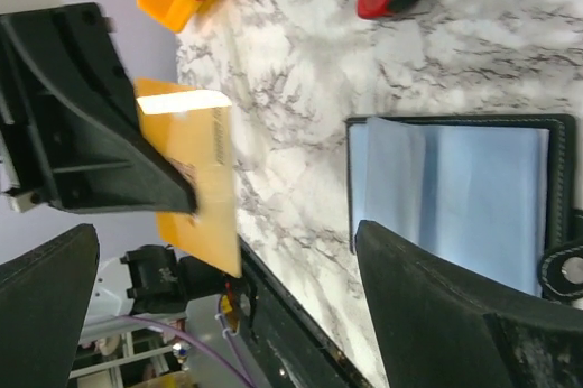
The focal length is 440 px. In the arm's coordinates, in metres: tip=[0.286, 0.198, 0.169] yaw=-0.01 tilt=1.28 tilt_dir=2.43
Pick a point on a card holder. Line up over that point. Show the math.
Card holder: at (571, 229)
Going straight down, the gripper lands at: (518, 189)
Error right in the picture ≈ 0.020 m
Error up in the picture ≈ -0.015 m
Picture right, in the arm's axes = (cos(yaw), sin(yaw)) = (cos(-0.01), sin(-0.01)) = (1.000, -0.010)
Picture up, in the arm's axes = (-sin(yaw), cos(yaw)) = (0.010, 1.000)
Move = error right × picture right + error up × picture up = 0.020 × (1.000, -0.010) + (-0.015) × (0.010, 1.000) = (0.020, -0.015) m
Target = tip + move = (0.286, 0.198) + (0.020, -0.015) = (0.306, 0.183) m
Length of the move = √(0.020² + (-0.015)²) = 0.025 m
Already lined up (within 0.02 m)? 0.025 ≥ 0.02, so no
